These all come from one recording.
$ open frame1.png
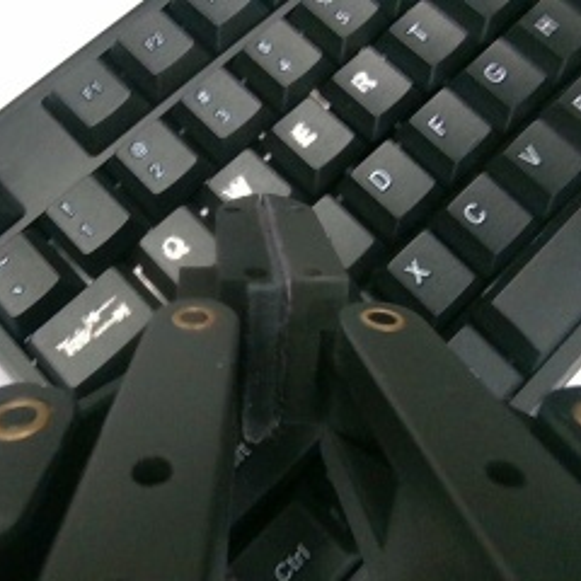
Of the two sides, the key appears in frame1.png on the left.
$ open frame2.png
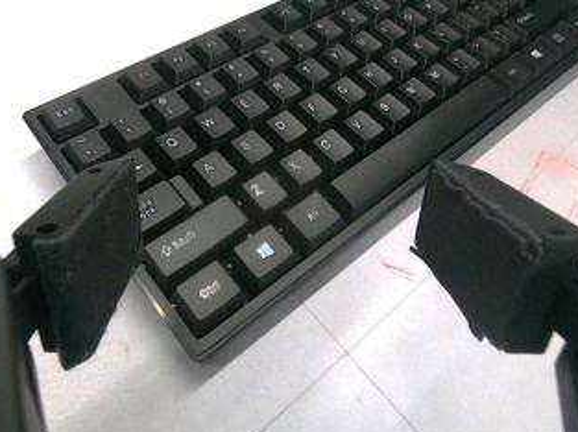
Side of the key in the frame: left.
